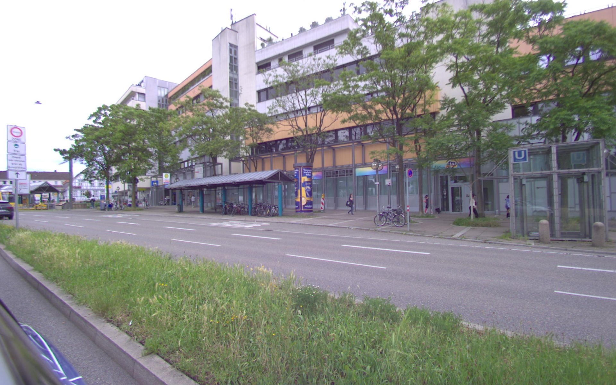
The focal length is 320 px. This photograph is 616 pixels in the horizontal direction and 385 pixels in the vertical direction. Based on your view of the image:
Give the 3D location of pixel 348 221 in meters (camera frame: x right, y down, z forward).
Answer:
(3.01, 1.96, 21.33)

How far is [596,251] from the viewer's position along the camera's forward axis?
9884mm

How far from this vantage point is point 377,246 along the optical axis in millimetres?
11418

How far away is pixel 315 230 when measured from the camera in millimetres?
17676

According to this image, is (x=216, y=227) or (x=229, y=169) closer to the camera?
(x=216, y=227)

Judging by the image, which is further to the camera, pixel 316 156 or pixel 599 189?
pixel 316 156

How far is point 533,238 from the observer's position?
39.4 ft

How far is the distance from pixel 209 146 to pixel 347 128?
1408 cm

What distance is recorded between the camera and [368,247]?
1085cm

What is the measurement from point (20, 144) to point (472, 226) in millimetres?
20770

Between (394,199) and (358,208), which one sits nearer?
(394,199)

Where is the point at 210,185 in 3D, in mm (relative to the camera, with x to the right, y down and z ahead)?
(-8247, -464, 28477)

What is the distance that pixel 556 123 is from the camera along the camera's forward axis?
1328 cm

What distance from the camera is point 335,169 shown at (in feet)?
101

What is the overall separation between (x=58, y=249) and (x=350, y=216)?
20797 mm

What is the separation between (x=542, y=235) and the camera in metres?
13.8

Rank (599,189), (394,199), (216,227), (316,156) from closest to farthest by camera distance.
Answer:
(599,189), (216,227), (394,199), (316,156)

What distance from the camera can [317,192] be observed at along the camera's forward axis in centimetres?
3505

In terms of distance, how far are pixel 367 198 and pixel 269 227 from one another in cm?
1480

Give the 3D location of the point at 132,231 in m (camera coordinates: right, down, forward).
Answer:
(-8.63, 1.99, 16.20)

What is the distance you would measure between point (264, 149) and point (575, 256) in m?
33.8

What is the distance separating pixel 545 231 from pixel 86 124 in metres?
48.6

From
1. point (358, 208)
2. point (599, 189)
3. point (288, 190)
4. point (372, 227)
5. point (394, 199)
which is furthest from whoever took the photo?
point (288, 190)
